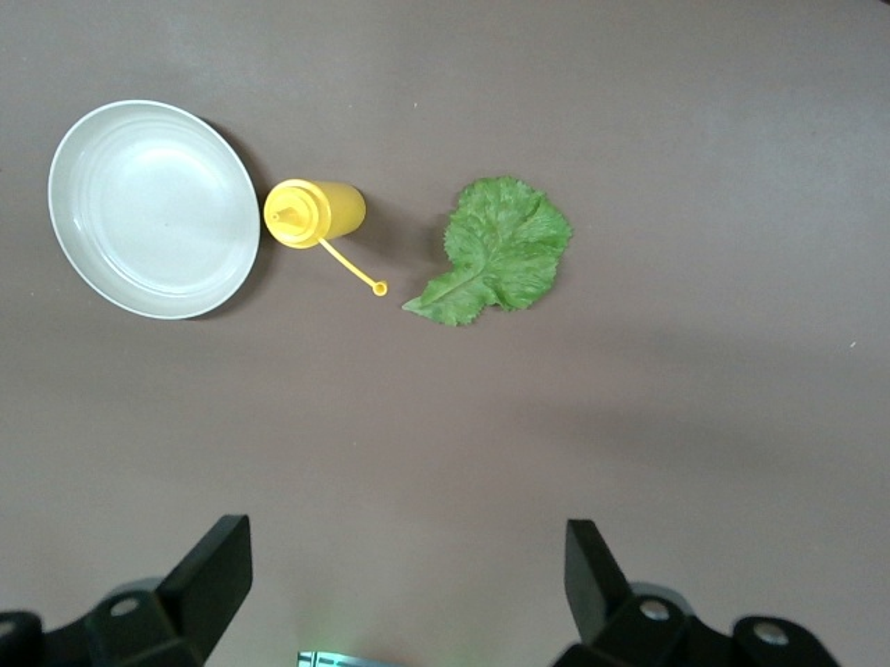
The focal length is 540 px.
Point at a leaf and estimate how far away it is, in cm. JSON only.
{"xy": [508, 236], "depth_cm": 50.0}
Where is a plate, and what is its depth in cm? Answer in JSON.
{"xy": [153, 198], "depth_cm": 50.8}
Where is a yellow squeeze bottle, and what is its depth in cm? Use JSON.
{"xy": [308, 214], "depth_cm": 36.6}
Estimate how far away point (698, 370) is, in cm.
53.8
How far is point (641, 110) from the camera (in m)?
0.47
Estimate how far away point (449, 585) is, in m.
0.62
